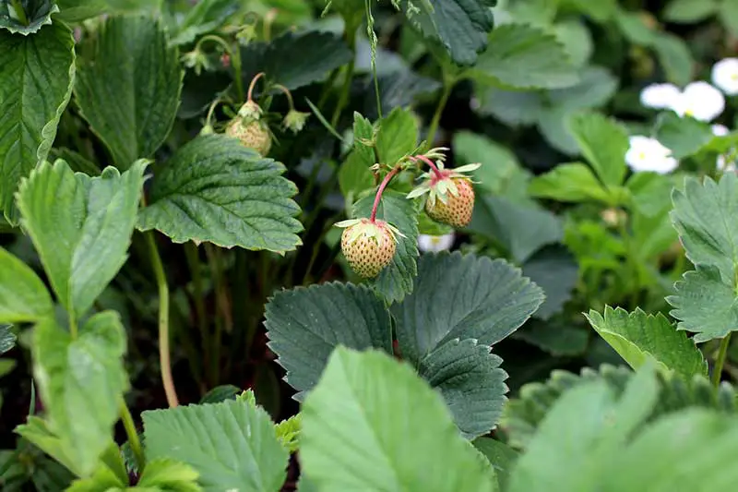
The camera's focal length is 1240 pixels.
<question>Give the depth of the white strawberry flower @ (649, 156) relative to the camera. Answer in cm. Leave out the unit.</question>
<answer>60.5</answer>
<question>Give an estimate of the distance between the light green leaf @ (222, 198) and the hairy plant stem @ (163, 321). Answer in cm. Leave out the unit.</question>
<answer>5.9</answer>
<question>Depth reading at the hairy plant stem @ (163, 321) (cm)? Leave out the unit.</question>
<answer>46.1</answer>
